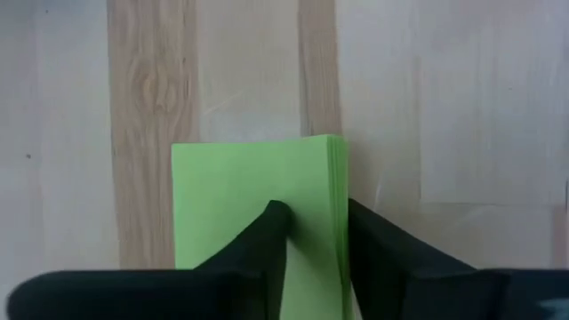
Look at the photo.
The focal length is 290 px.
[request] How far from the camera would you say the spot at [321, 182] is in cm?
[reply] 9.3
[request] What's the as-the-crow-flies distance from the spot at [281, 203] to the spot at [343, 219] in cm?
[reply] 2.1
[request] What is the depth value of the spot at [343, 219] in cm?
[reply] 9.2
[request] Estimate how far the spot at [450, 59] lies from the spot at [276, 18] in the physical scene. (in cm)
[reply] 5.8
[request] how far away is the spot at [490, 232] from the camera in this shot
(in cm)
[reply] 8.6
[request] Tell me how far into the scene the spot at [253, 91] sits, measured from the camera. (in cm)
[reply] 10.4
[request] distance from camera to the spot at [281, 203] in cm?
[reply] 9.7
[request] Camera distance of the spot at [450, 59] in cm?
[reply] 8.6
